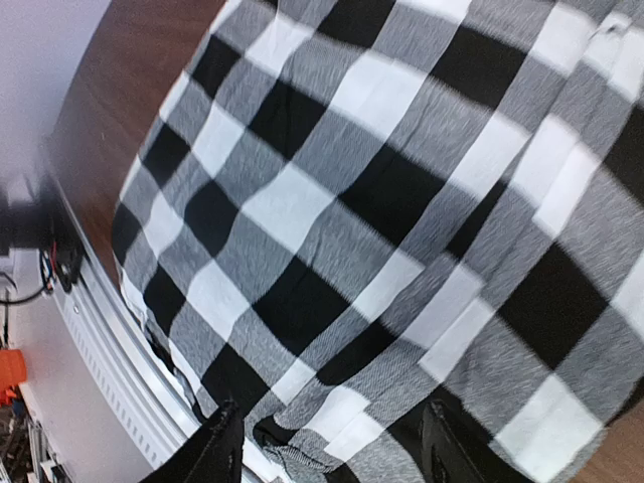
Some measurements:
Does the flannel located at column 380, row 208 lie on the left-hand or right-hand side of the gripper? Right, I think.
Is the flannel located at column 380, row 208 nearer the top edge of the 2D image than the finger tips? Yes.
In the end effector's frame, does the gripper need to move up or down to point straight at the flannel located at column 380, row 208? Shift up.
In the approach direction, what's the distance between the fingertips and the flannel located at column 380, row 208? Approximately 0.089 meters.
